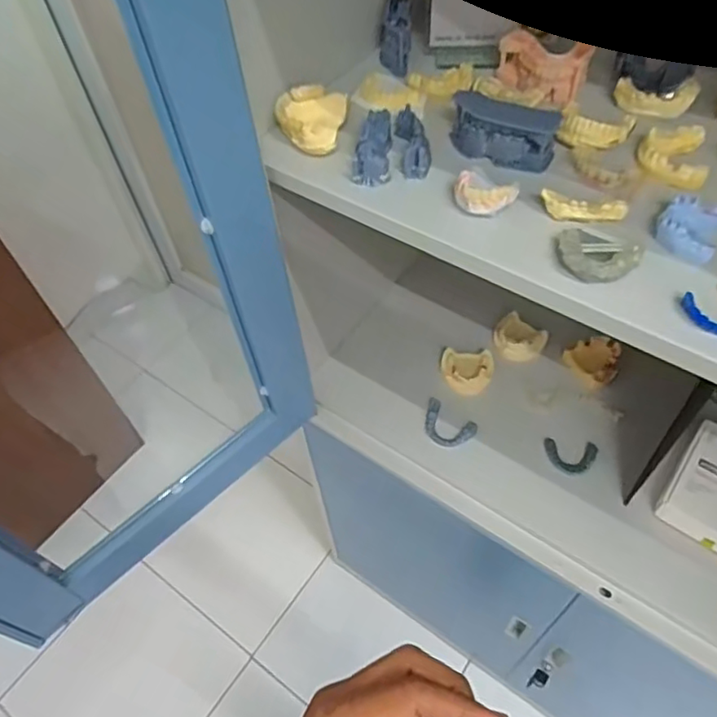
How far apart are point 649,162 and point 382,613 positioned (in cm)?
117.3

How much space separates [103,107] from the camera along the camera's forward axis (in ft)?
4.87

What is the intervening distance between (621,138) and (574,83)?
0.249ft

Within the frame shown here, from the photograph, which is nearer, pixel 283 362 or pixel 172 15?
pixel 172 15

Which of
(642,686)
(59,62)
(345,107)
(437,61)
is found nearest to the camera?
(345,107)

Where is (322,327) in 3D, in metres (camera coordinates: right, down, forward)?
(-0.054, -0.045, 0.901)

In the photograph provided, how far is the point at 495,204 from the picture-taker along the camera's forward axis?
472 mm

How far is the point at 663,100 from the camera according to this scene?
1.761 feet

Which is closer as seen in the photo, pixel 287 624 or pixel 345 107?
pixel 345 107

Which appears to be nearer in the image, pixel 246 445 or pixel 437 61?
pixel 437 61

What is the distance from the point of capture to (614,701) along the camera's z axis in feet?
4.09

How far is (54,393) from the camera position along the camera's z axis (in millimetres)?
1295

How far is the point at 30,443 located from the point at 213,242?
2.700 feet

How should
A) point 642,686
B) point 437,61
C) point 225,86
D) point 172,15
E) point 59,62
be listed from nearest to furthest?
point 172,15, point 225,86, point 437,61, point 642,686, point 59,62

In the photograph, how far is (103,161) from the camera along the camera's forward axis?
5.269 feet

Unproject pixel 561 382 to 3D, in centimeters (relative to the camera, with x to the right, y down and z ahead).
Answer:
(28.1, 3.3, 83.6)

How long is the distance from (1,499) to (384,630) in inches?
33.09

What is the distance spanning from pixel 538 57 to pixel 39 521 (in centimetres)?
116.9

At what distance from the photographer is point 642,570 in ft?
2.40

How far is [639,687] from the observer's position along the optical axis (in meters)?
1.22

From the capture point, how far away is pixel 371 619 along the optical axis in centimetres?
138.8

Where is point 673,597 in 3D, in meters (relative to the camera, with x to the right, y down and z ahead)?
(0.371, 0.281, 0.713)

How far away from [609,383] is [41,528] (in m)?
1.08
